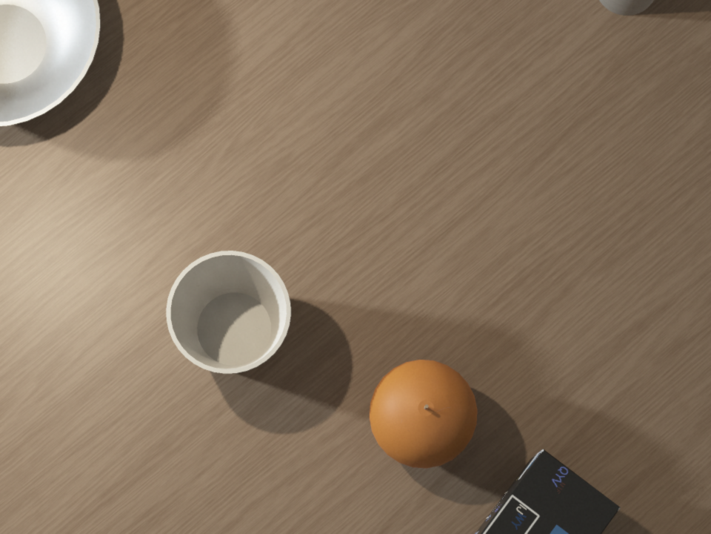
### Between the cup at (228, 311) and the spot at (546, 531), how far is it?
0.29 m.

### distance camera the cup at (228, 311)
1.27 m.

### What is the true 3D distance from the spot at (35, 116) to the spot at (26, 1)?
0.11 m.

### I need the actual distance from the spot at (111, 93) to the spot at (209, 357), not the on-screen one.
0.22 m.

### The spot at (111, 93) — depth?
1.30 m.

### If I'm looking through this camera, how far away is the spot at (469, 276)?
1.28 m.

